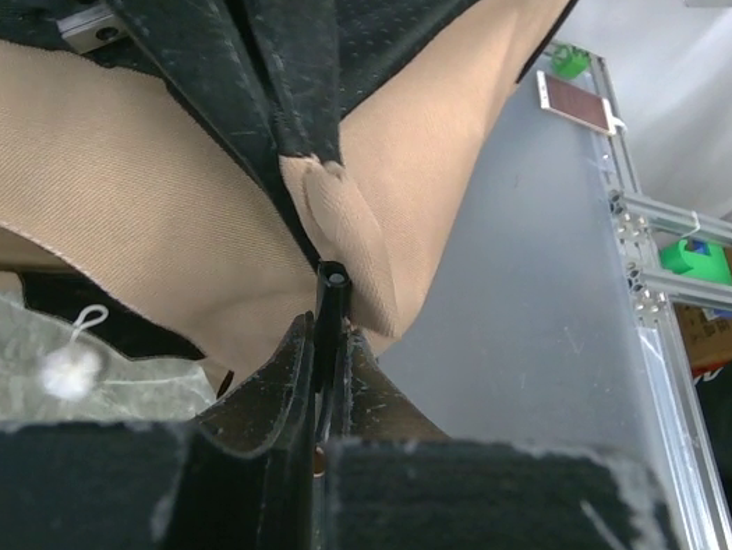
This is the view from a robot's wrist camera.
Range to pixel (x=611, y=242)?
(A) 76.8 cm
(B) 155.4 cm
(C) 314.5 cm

A

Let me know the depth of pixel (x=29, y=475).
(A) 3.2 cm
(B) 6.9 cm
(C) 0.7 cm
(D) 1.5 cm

A

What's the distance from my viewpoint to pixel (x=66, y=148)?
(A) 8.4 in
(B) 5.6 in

B

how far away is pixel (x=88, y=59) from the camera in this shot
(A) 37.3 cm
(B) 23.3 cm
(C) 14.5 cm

C

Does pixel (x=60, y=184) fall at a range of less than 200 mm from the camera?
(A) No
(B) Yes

B

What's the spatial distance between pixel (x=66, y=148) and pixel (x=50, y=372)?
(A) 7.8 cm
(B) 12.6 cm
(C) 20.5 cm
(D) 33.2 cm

D

